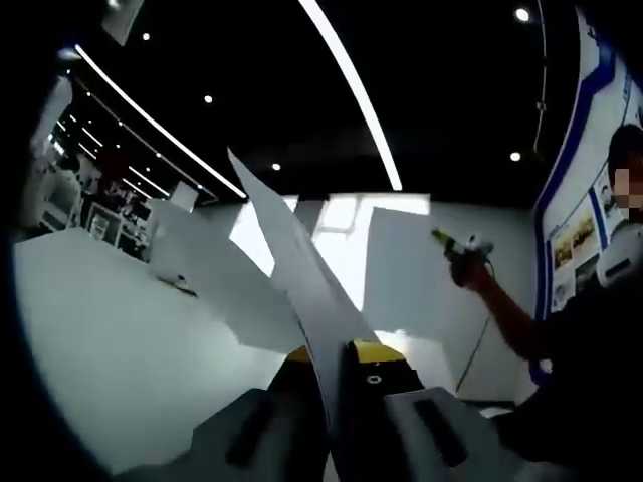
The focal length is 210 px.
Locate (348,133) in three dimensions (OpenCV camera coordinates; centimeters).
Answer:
(12.1, -137.8, 241.8)

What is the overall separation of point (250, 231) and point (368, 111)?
336.5cm

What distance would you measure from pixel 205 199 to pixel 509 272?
711.1 centimetres

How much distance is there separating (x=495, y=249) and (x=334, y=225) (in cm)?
234.4

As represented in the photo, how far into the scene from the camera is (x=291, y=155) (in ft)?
9.90

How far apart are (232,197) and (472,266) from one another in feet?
18.16

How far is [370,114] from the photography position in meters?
1.72

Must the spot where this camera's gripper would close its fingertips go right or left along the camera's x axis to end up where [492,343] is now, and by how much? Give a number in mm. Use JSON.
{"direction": "right", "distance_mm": 1557}

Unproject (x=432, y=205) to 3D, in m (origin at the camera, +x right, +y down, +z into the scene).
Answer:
(1.294, -0.514, 2.693)

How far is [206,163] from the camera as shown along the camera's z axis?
330.8cm

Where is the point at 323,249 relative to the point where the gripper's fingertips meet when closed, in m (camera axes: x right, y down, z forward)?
(-0.227, 0.051, 3.035)

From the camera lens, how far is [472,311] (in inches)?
72.79

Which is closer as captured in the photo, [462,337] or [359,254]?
[462,337]

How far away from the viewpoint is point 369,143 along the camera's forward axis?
8.137 feet

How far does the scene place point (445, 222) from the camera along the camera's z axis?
2494 mm

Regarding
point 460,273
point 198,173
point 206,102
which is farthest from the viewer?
point 198,173

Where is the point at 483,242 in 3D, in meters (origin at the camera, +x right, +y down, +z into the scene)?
(0.385, -0.001, 0.468)

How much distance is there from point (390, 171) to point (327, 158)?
1.00 m

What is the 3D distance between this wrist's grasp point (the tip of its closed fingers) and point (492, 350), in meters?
2.31

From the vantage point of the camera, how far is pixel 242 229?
14.054ft

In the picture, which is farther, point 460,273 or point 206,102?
point 206,102

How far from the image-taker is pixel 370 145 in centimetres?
251.0

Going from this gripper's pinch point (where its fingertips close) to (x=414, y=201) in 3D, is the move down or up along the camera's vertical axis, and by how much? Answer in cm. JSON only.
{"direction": "up", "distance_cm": 63.9}

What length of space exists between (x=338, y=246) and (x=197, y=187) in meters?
4.37

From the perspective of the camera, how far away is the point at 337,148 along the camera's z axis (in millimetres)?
2696

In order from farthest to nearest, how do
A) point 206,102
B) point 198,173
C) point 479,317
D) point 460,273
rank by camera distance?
point 198,173, point 206,102, point 479,317, point 460,273

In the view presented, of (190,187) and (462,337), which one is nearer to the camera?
(462,337)
